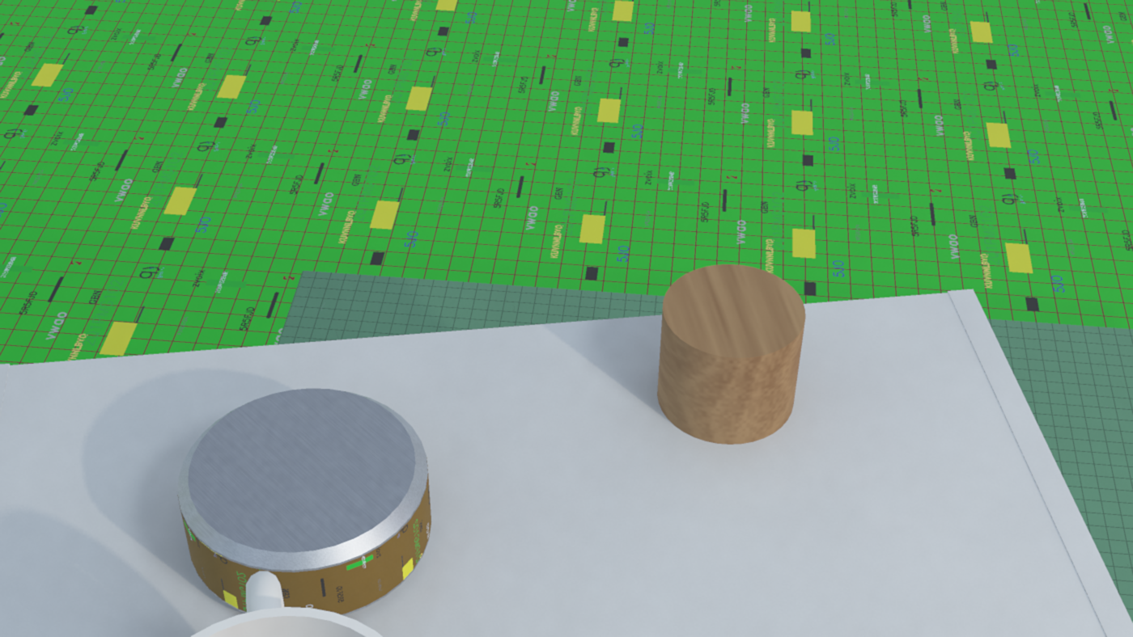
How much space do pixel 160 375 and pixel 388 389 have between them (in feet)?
0.296

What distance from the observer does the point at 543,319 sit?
1.208 m

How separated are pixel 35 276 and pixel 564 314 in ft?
3.928

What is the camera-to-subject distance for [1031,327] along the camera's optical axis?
120.6 centimetres

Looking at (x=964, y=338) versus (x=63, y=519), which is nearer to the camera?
(x=63, y=519)

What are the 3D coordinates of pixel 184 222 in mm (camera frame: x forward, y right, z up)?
(2275, -521, 131)

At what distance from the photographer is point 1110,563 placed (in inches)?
40.94

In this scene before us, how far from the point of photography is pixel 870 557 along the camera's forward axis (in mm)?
586

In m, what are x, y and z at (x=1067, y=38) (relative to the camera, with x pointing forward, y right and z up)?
(2.650, 0.796, 0.446)

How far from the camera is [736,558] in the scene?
58.5 cm

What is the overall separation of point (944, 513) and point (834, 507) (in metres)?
0.039

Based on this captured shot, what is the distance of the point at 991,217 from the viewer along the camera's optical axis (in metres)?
2.300

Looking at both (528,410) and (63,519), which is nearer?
(63,519)

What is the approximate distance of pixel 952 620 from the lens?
565mm

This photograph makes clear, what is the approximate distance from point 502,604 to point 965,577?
161 mm

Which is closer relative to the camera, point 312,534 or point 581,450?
point 312,534

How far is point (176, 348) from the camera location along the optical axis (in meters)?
2.083
